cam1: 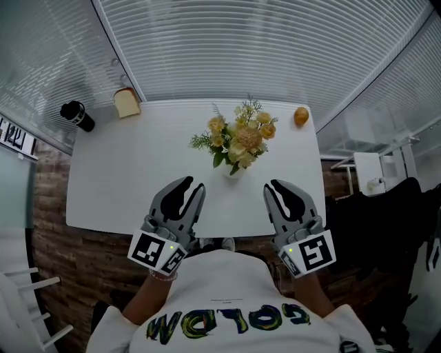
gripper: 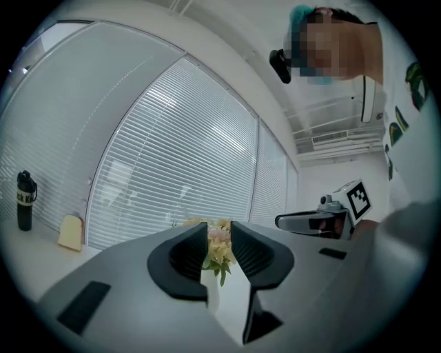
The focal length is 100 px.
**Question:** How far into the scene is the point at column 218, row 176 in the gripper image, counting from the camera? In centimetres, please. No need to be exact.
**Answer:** The z-distance from the camera to the point at column 218, row 176 in the gripper image is 73 cm.

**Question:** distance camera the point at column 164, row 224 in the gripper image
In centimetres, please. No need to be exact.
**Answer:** From the lens, the point at column 164, row 224 in the gripper image is about 47 cm away.

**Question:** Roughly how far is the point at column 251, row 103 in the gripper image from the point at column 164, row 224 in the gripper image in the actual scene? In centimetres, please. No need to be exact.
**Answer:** As the crow flies, the point at column 251, row 103 in the gripper image to the point at column 164, row 224 in the gripper image is 149 cm.

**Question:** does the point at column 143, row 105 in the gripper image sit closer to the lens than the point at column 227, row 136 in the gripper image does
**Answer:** yes

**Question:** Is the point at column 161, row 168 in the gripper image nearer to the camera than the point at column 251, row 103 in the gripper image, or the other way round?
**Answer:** Of the point at column 251, row 103 in the gripper image and the point at column 161, row 168 in the gripper image, nearest the camera position is the point at column 161, row 168 in the gripper image.

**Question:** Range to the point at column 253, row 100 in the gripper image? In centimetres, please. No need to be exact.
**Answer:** The camera depth at the point at column 253, row 100 in the gripper image is 118 cm.

